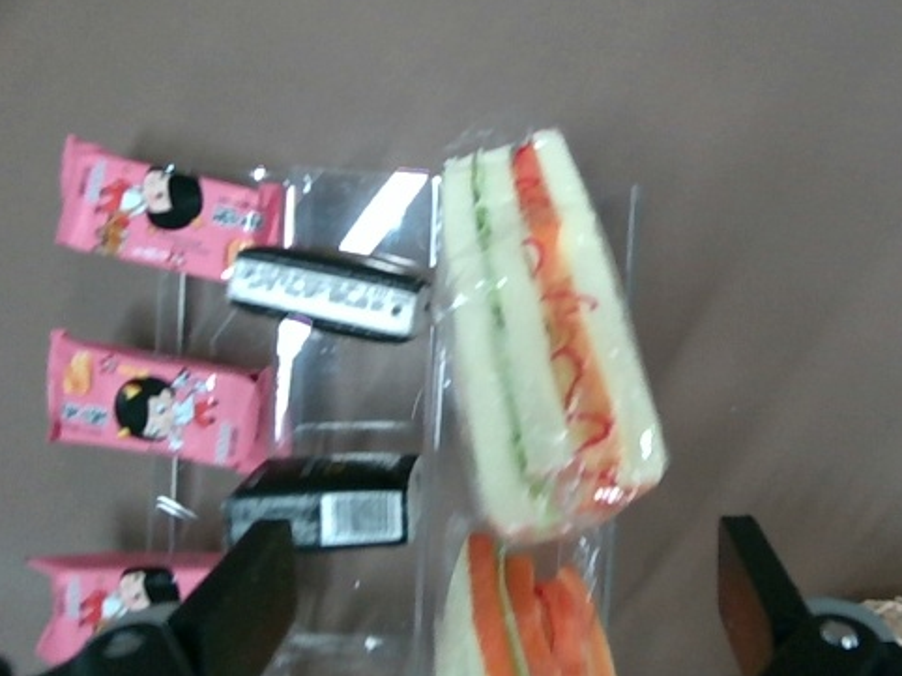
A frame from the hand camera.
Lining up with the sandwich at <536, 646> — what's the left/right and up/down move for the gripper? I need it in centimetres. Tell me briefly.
0.2 centimetres to the right and 8.5 centimetres down, then it's aligned.
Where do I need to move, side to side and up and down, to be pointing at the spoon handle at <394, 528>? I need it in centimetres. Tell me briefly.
The camera can't see the spoon handle from here.
